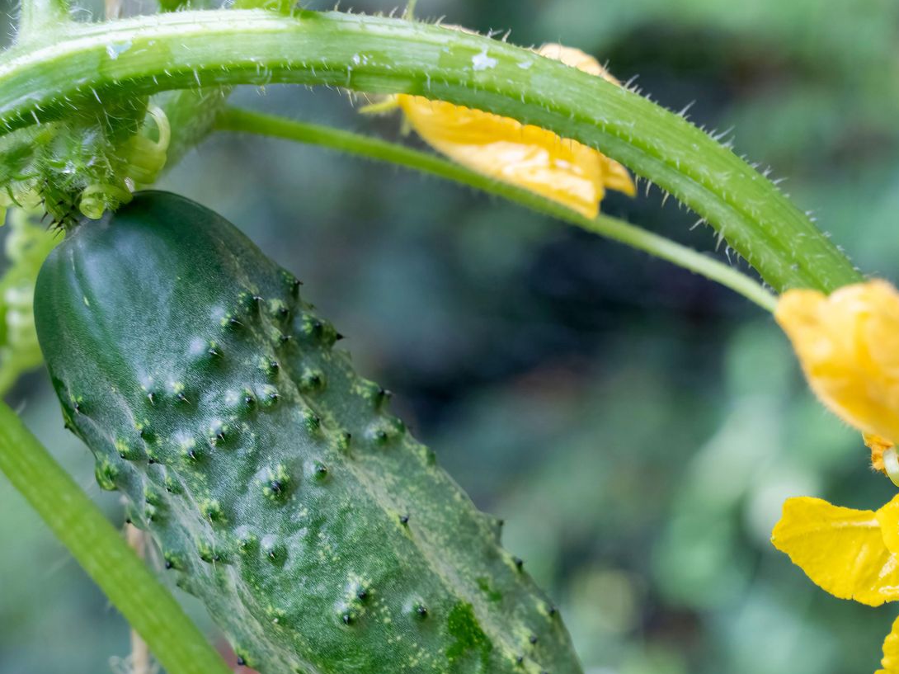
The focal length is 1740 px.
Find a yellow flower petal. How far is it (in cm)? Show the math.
Location: (521, 145)
Edges: (395, 101), (633, 181)
Size in the image = √((633 − 395)² + (181 − 101)²) = 251 px
Real size ≈ 3.6 cm
Distance = focal length × real size / size in the image = 1740 × 3.6 / 251 = 25.0 cm
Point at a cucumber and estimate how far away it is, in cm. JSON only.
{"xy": [309, 512], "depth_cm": 22.2}
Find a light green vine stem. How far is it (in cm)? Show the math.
Location: (498, 188)
Edges: (224, 112), (773, 298)
Size in the image = √((773 − 224)² + (298 − 112)²) = 580 px
Real size ≈ 8.6 cm
Distance = focal length × real size / size in the image = 1740 × 8.6 / 580 = 25.8 cm
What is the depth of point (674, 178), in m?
0.204
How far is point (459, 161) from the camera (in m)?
0.255
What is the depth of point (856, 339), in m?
0.176
